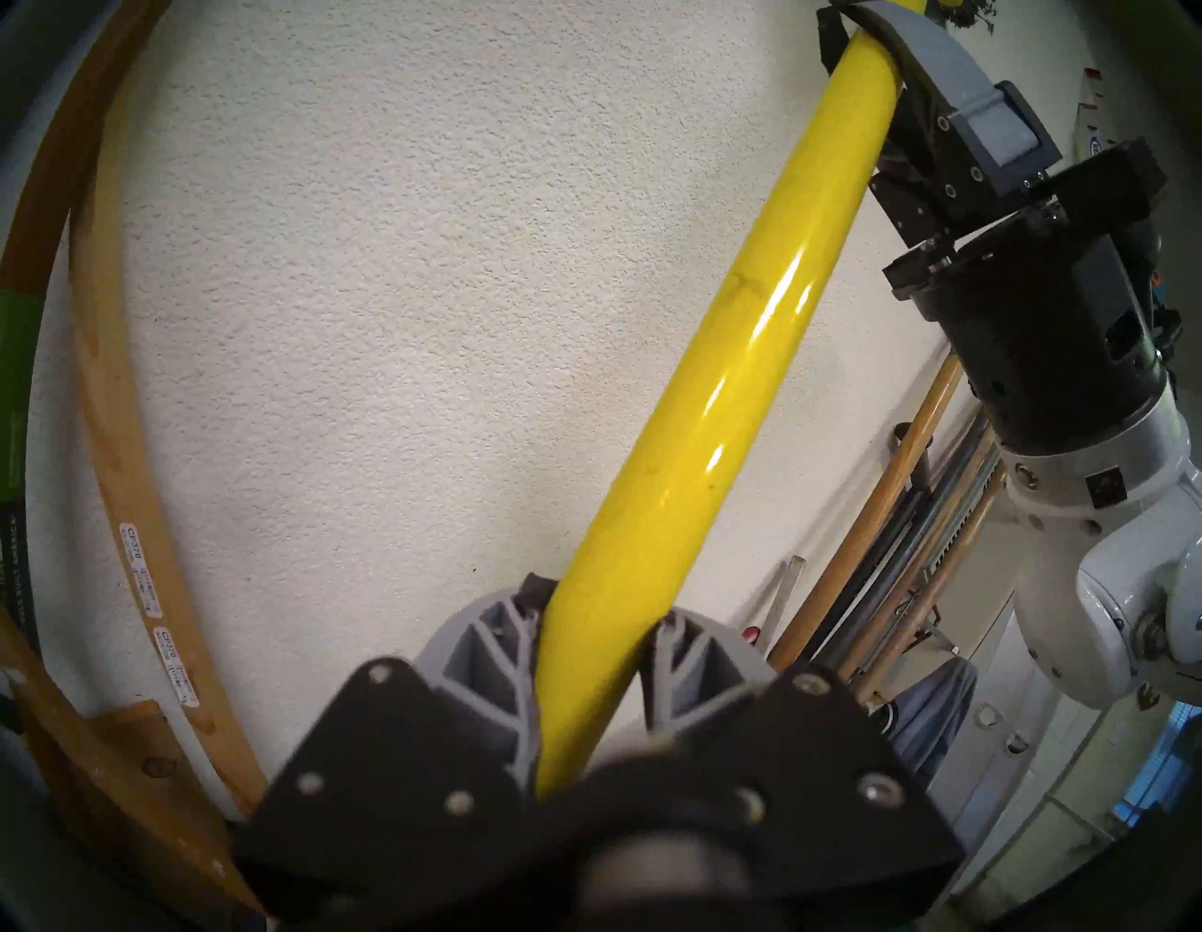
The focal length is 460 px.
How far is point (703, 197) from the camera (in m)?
0.344
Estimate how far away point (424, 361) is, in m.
0.287
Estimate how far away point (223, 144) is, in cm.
18.2
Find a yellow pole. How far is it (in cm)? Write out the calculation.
Position in the image: (644, 539)
Opposite edges: (664, 393), (752, 440)
Apparent size = √((752 - 664)² + (440 - 393)²) = 100 px
Real size ≈ 2.4 cm
Distance from the camera = focal length · real size / apparent size = 460 · 2.4 / 100 = 11.0 cm
